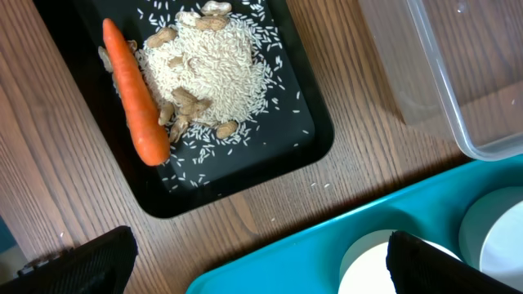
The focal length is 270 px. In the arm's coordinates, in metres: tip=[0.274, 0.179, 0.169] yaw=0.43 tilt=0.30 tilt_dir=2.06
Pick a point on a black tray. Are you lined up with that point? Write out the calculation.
Black tray: at (258, 162)
Going straight down, the gripper lands at: (264, 154)
Offset right in the image ≈ -0.006 m
Offset up in the image ≈ -0.009 m
Image right, in the arm's axes = (cos(yaw), sin(yaw)) = (cos(0.43), sin(0.43)) = (0.909, 0.417)
Image up, in the arm's axes = (-sin(yaw), cos(yaw)) = (-0.417, 0.909)
Move = offset right * image right + offset up * image up = -0.006 * (0.909, 0.417) + (-0.009) * (-0.417, 0.909) = (-0.002, -0.011) m
Target = tip + move = (0.274, 0.179) + (-0.002, -0.011) = (0.272, 0.168) m
Length of the move = sqrt((-0.002)^2 + (-0.011)^2) = 0.011 m
Lined up (within 0.02 m)? 0.011 < 0.02, so yes
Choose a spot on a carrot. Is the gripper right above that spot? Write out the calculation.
Carrot: at (149, 137)
Going straight down, the gripper lands at: (264, 154)
Offset right in the image ≈ -0.104 m
Offset up in the image ≈ 0.019 m
Image right, in the arm's axes = (cos(yaw), sin(yaw)) = (cos(0.43), sin(0.43)) = (0.909, 0.417)
Image up, in the arm's axes = (-sin(yaw), cos(yaw)) = (-0.417, 0.909)
Move = offset right * image right + offset up * image up = -0.104 * (0.909, 0.417) + 0.019 * (-0.417, 0.909) = (-0.102, -0.026) m
Target = tip + move = (0.274, 0.179) + (-0.102, -0.026) = (0.172, 0.153) m
Length of the move = sqrt((-0.102)^2 + (-0.026)^2) = 0.105 m
Lined up (within 0.02 m)? 0.105 >= 0.02, so no
